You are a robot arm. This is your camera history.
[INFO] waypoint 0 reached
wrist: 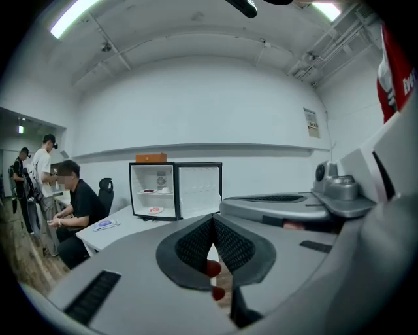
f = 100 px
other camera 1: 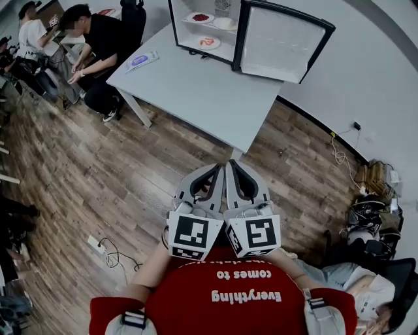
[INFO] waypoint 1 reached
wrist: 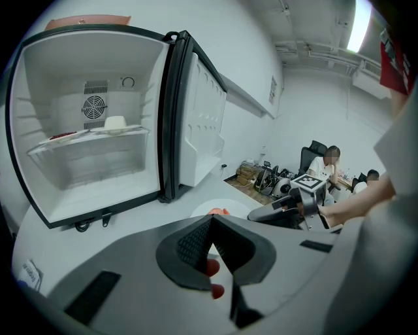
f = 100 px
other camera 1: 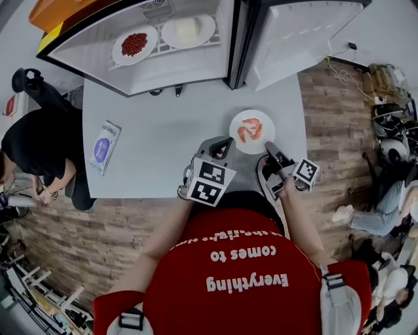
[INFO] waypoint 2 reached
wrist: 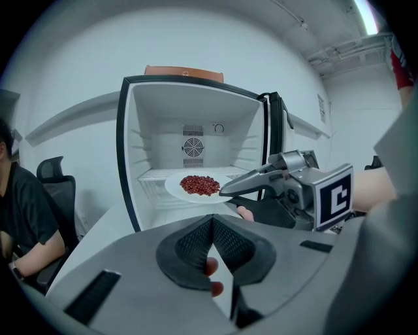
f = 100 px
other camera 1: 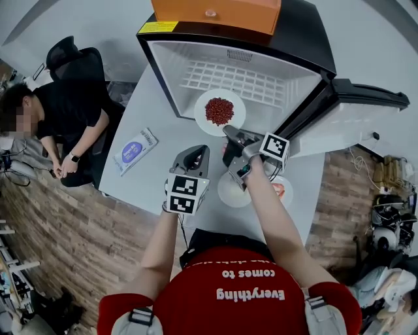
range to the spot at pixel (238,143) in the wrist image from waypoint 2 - 0.397m
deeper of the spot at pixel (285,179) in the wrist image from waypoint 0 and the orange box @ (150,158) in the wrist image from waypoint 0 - The spot at pixel (285,179) in the wrist image from waypoint 0
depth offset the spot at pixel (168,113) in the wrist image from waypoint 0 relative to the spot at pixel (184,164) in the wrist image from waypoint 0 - 0.443m
